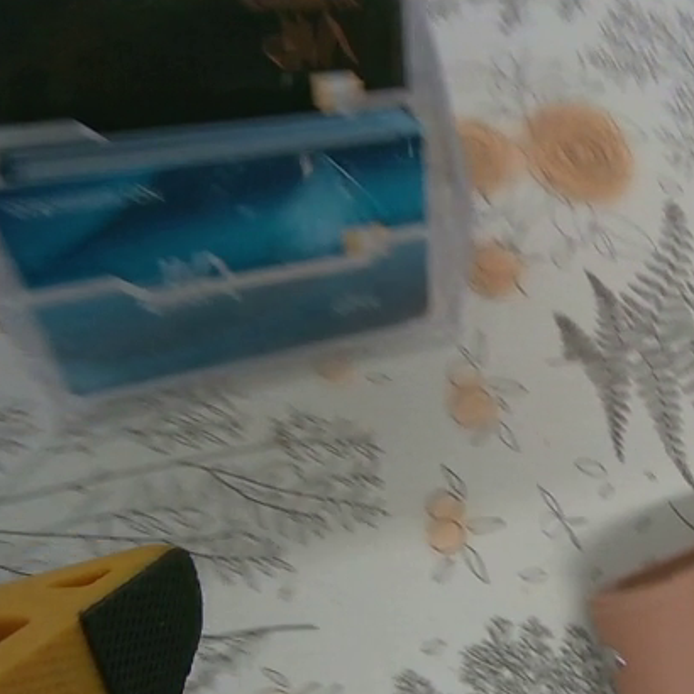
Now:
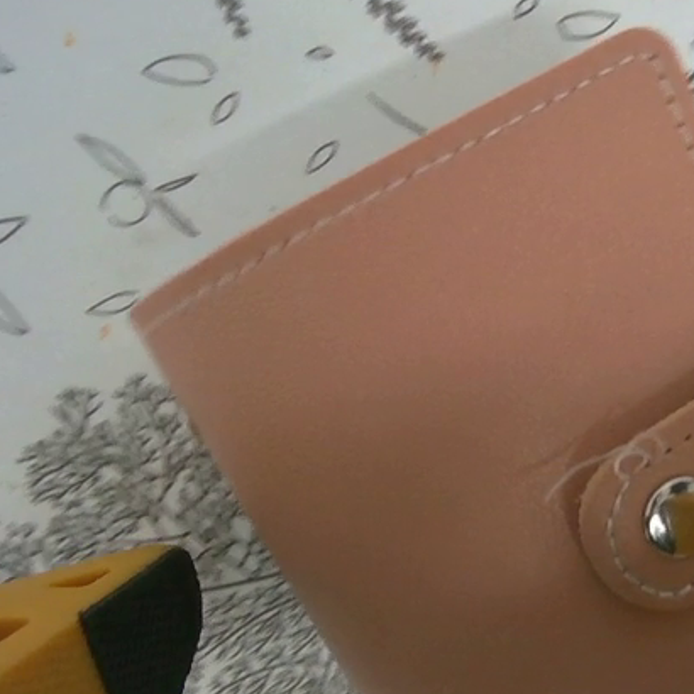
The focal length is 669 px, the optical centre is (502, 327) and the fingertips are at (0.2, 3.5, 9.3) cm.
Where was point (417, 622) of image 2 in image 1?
out of view
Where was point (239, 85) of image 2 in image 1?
[614, 482]
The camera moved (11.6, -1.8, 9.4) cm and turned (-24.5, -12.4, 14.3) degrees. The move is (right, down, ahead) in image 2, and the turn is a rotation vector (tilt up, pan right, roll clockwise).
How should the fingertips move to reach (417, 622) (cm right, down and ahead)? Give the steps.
Match in image 1: out of view, so can't triangulate
Depth ≈ 8.4 cm
Right of the camera = (x - centre x) * depth / focal length = (417 - 502) * 8.4 / 669 = -1.1 cm
Down from the camera = (y - centre y) * depth / focal length = (622 - 327) * 8.4 / 669 = 3.7 cm
From the fingertips = (right, down, depth) - fingertips = (-1.1, 3.7, 8.4) - (0.2, 3.5, 9.3) = (-1.3, 0.2, -0.9) cm
Would closing now pinch that exact spot? yes
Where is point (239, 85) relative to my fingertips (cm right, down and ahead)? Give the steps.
Match in image 1: (614, 482)
Lens distortion: small
Without the rotation = (614, 482) rotated by (24.5, 12.4, -14.3) degrees = (773, 139)
Disparity in x = 773 - 239 = 534 px
Pixels from centre = 773 - 502 = 271 px
Depth = (focal length * move right - pixels from centre * move ahead) / disparity = (669 * 11.6 - 271 * 9.4) / 534 = (7760.4 - 2547.4) / 534 = 5213 / 534 = 9.8 cm
Right of the camera = (x - centre x) * depth / focal length = (239 - 502) * 9.8 / 669 = -3.9 cm
Down from the camera = (y - centre y) * depth / focal length = (85 - 327) * 9.8 / 669 = -3.5 cm
From the fingertips = (right, down, depth) - fingertips = (-3.9, -3.5, 9.8) - (0.2, 3.5, 9.3) = (-4.1, -7.0, 0.5) cm
Would closing now pinch that exact spot? no
